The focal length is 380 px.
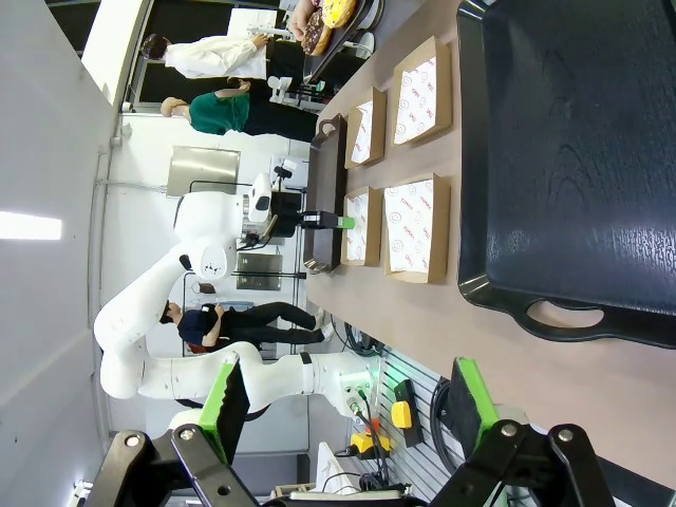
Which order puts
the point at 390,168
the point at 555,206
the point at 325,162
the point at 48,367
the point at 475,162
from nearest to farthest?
the point at 555,206 < the point at 475,162 < the point at 390,168 < the point at 325,162 < the point at 48,367

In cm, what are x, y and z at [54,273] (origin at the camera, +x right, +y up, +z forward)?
(-235.1, -8.9, 250.2)

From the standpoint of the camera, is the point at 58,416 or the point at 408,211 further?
the point at 58,416

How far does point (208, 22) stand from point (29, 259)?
3.429 metres

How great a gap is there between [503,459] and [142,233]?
14.138ft

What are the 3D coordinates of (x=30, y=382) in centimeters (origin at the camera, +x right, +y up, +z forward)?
(-223.2, -86.1, 198.0)

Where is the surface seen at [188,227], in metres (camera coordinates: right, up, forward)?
(-0.280, 0.062, 0.656)

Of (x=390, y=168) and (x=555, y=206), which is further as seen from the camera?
(x=390, y=168)

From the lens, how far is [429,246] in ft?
1.590

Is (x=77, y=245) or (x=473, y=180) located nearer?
(x=473, y=180)

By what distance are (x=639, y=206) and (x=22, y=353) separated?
9.943 feet

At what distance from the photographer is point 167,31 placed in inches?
144.91

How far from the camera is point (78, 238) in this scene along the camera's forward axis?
298.8 cm

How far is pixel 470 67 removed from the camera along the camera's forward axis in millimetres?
406

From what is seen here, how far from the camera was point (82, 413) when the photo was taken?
9.641 ft

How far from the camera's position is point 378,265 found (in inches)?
27.05

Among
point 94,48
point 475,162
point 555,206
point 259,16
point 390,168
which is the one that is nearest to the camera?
point 555,206

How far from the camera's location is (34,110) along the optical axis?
1.824 meters

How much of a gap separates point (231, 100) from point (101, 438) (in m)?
3.744

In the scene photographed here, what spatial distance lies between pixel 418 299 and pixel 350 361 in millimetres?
526

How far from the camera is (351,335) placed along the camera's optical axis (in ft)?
3.461

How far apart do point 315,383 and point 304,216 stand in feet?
1.583

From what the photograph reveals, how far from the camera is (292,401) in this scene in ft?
14.473
